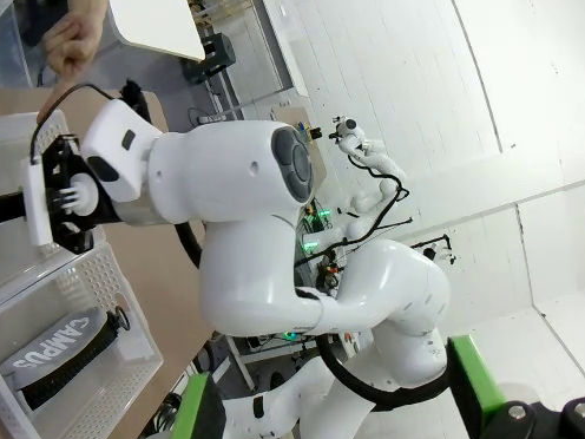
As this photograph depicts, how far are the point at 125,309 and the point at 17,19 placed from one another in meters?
1.71

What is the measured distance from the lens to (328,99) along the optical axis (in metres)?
3.93

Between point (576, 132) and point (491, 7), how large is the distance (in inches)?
57.18

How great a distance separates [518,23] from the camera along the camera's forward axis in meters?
3.31

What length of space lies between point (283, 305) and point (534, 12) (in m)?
4.14

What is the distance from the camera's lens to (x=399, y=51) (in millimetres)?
3662

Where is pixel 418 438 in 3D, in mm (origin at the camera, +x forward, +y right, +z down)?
(3243, 1062, 1878)

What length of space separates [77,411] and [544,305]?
184.51 inches

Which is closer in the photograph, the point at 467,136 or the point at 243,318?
the point at 243,318

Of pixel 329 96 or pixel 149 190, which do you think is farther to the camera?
pixel 329 96

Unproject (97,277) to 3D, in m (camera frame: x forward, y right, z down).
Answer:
(0.622, -0.307, 0.088)

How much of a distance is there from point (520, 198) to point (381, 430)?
8.514ft

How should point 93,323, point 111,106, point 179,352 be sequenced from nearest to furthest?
1. point 111,106
2. point 93,323
3. point 179,352

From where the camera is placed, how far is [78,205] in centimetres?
35.7

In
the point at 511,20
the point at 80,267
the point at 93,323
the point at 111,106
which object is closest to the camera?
the point at 111,106

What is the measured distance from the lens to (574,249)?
12.389 feet

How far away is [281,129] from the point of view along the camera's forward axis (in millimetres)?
353

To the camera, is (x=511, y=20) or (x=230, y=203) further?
(x=511, y=20)

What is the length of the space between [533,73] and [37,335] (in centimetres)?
418.9

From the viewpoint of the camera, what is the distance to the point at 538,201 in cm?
374.9

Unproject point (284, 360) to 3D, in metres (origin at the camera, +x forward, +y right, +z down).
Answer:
(3.174, -0.067, 1.079)

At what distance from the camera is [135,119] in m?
0.37

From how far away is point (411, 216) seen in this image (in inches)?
160.65
